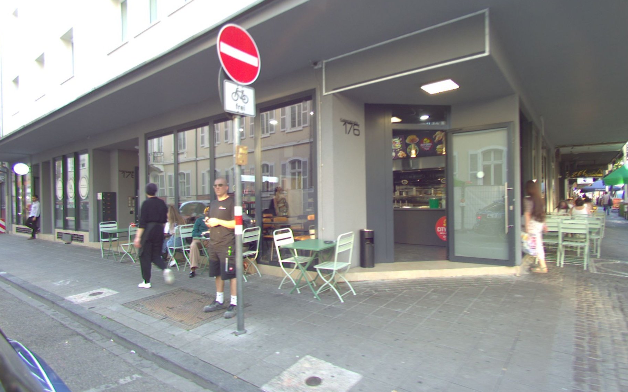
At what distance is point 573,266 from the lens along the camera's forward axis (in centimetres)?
631

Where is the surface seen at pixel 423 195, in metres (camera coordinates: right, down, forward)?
(3.40, -0.01, 10.67)

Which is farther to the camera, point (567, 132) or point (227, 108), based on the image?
point (567, 132)

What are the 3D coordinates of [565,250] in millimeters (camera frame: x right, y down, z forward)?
(5196, 1098, 7126)

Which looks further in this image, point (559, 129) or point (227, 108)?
point (559, 129)

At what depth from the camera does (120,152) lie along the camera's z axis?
36.8 feet

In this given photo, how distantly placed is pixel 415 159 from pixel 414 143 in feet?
1.70

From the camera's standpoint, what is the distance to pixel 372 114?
6099 mm

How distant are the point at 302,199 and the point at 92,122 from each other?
6.94 m

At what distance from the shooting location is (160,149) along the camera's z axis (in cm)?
923

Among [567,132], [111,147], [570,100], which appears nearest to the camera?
[570,100]

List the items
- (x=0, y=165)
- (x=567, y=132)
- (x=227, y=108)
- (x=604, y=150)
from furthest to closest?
(x=0, y=165), (x=604, y=150), (x=567, y=132), (x=227, y=108)

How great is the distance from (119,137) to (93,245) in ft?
11.9

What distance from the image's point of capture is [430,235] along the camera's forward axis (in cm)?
841

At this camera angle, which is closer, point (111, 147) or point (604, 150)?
point (111, 147)

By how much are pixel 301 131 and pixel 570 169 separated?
1605 cm

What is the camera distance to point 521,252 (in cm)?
561

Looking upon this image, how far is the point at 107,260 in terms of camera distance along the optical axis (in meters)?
8.42

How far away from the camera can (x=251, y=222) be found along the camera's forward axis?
3646mm

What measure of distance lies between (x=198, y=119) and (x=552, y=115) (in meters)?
9.29

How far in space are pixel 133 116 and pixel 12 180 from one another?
1338 centimetres

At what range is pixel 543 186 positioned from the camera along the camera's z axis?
232 inches

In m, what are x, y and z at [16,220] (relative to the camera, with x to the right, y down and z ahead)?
(-15.47, 1.26, 17.96)
